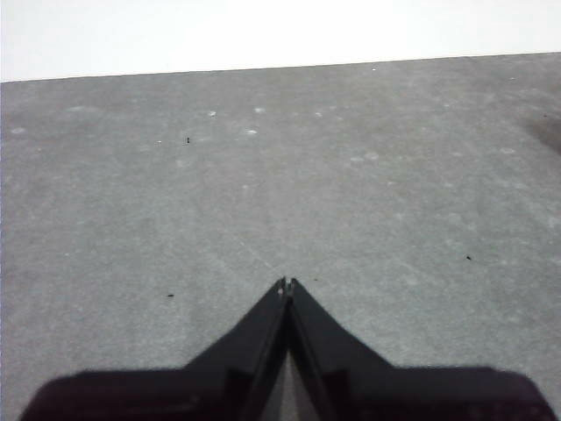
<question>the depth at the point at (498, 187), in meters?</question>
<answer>About 0.383m</answer>
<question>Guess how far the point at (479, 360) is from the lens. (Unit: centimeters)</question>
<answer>About 22.9cm</answer>
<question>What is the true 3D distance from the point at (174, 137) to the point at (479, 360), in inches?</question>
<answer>About 15.4in</answer>
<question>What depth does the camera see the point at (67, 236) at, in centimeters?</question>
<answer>About 32.5cm</answer>
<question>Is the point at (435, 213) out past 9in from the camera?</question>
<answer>Yes</answer>
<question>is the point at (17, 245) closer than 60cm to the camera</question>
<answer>Yes</answer>
